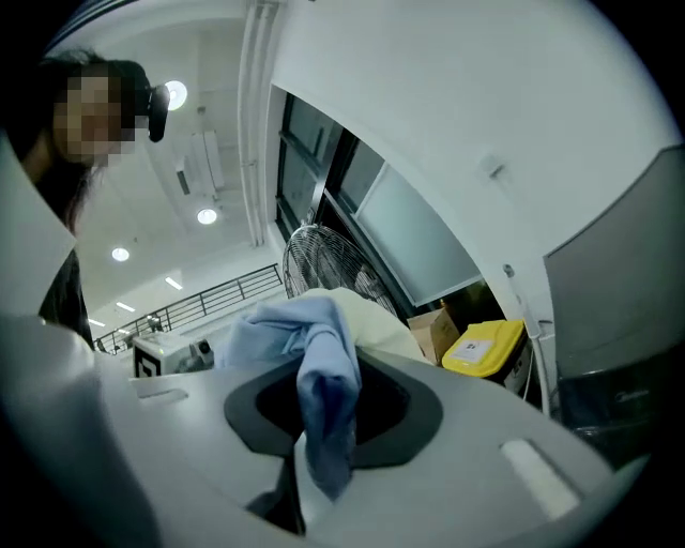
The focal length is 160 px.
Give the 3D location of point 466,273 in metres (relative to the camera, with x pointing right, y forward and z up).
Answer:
(0.973, 1.044, -0.026)

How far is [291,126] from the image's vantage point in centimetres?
230.4

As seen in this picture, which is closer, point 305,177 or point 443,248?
point 443,248

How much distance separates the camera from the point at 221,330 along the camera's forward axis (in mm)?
3610

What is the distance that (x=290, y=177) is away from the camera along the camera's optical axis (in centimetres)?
302.2

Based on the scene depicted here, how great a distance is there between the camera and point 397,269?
1.63 m

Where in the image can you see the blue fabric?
(321, 396)

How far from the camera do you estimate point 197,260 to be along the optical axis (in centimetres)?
420.3

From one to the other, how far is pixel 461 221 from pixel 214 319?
520.0cm

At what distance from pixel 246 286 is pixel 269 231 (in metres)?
1.81

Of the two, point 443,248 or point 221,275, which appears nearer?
point 443,248

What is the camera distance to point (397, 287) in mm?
1648

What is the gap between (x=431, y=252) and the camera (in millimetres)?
1238

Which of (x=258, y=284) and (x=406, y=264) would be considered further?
(x=258, y=284)

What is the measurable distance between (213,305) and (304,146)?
15.109ft

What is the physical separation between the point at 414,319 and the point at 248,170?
4146 mm

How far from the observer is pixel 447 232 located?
1064 mm

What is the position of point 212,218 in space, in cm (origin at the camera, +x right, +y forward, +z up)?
(-342.5, 360.7, 138.9)
